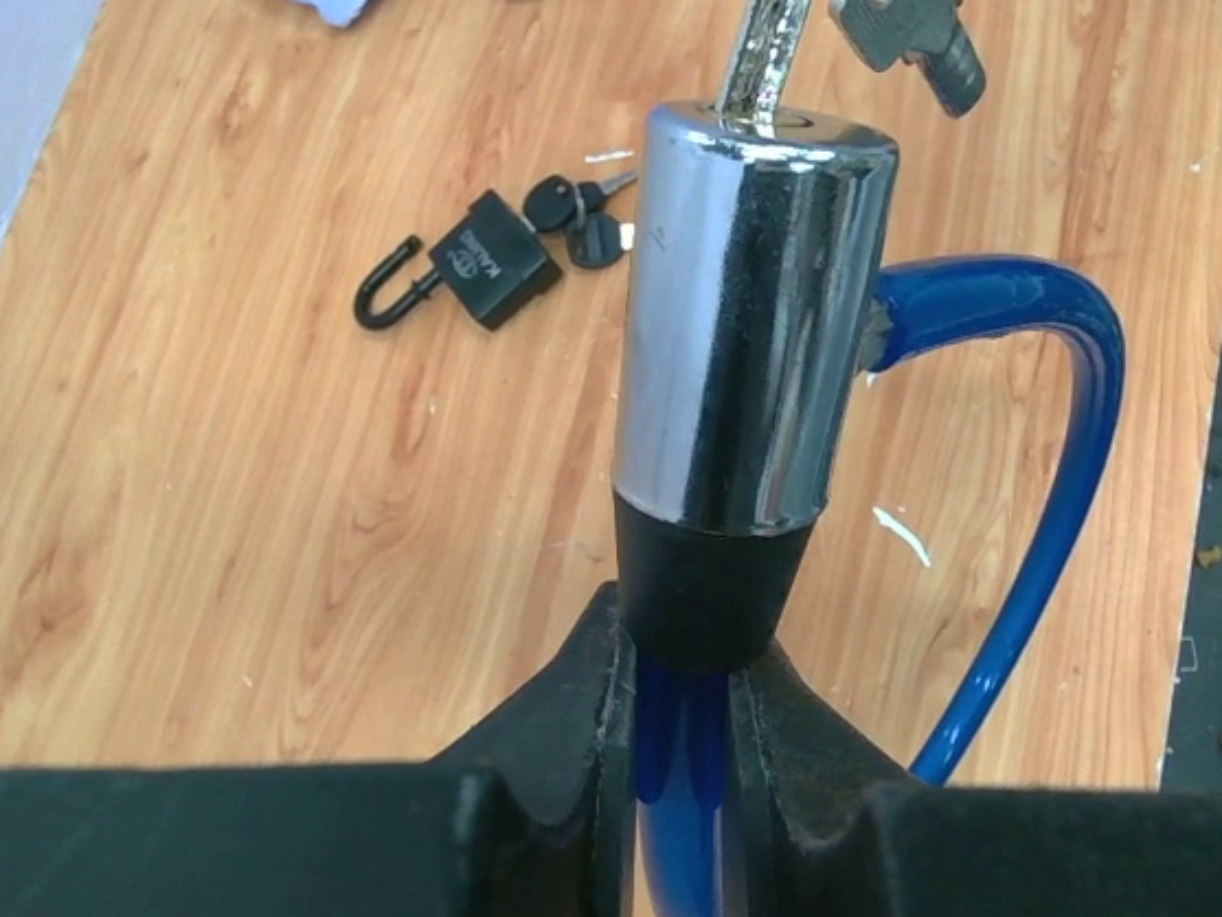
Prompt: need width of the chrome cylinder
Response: 2.3 centimetres

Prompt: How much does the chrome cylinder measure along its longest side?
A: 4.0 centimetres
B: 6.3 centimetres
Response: A

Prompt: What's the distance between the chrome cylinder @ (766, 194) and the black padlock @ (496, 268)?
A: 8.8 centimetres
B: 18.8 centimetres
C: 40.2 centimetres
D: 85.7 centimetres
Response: C

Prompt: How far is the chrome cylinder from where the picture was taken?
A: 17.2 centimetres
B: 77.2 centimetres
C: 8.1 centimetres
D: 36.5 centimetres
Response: C

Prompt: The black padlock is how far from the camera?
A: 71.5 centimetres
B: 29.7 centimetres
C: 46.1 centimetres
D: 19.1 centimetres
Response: C

